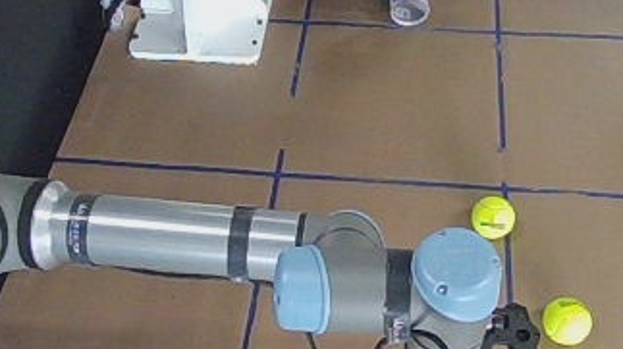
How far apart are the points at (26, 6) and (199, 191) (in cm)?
47.3
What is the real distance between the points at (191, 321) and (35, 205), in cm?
42.2
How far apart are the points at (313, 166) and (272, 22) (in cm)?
38.5
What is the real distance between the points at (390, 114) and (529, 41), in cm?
34.7
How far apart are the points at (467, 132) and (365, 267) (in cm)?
75.0
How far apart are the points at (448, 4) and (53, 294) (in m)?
0.955
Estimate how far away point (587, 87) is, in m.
1.379
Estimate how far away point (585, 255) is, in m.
1.162
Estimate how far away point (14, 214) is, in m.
0.707
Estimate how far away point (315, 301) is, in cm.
60.0
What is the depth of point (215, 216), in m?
0.731
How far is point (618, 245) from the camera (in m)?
1.170
